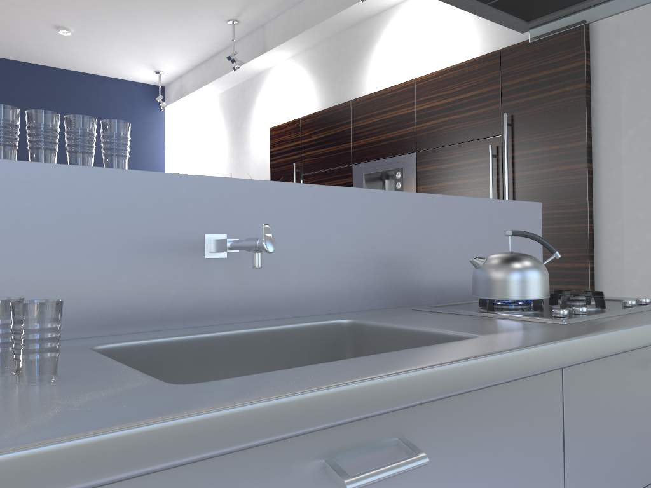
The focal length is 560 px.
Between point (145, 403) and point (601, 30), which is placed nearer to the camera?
point (145, 403)

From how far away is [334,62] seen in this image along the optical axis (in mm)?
5484

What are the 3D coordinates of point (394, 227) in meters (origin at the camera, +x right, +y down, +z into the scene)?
(0.23, -0.05, 1.88)

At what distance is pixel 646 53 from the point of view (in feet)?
10.6

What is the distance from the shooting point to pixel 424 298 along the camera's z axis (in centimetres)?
197

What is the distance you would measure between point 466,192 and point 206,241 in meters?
3.03

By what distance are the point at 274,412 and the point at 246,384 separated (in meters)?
0.09

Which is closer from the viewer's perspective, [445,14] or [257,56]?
[445,14]

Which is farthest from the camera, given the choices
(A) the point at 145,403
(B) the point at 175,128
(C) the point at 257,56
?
(B) the point at 175,128

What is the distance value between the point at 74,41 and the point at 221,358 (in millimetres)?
6129

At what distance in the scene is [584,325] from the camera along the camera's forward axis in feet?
4.48

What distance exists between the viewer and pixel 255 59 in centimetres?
610

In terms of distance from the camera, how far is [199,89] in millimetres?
7181

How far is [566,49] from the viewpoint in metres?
3.54

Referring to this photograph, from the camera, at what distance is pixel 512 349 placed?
1059 mm

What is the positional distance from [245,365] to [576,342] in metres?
0.76

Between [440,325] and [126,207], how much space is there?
82 centimetres

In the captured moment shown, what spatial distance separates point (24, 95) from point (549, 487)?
7506 millimetres

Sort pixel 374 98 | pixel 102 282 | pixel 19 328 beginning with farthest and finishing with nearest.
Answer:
pixel 374 98 → pixel 102 282 → pixel 19 328

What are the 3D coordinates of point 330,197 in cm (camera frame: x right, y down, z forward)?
(1, -14, 172)

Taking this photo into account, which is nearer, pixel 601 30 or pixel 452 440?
pixel 452 440

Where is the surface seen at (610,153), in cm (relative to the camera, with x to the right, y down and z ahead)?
(171, -54, 339)

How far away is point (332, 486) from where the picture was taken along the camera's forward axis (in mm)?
811
